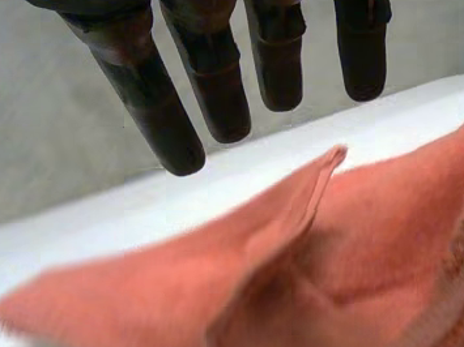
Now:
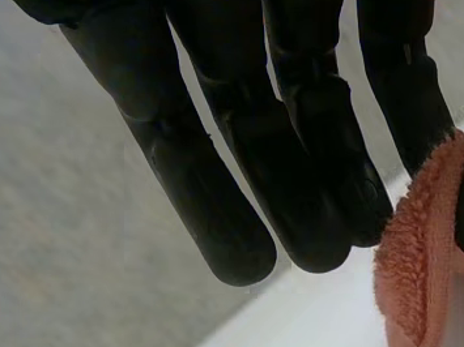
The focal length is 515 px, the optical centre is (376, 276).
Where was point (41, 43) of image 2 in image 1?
out of view
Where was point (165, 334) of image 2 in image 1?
out of view
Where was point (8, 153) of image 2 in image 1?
out of view
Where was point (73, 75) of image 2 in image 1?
out of view
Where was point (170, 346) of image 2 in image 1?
out of view
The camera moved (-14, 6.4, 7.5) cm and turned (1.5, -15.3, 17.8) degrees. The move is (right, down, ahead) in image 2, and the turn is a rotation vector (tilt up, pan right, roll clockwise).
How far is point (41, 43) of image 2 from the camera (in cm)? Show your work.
Match in image 1: out of view, so can't triangulate
Depth by eye ≈ 48.2 cm
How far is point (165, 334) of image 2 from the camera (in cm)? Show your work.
Match in image 1: out of view, so can't triangulate
Depth by eye ≈ 54.9 cm
